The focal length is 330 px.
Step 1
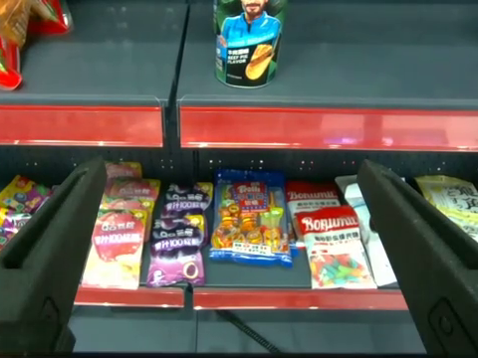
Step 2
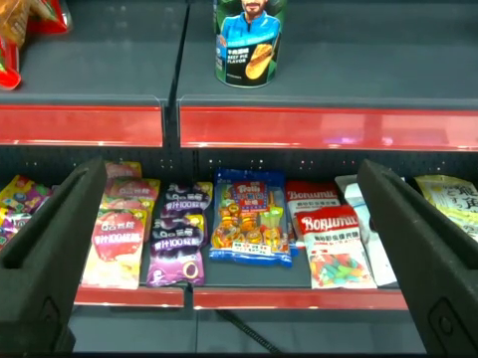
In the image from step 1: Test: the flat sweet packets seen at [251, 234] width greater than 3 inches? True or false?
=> True.
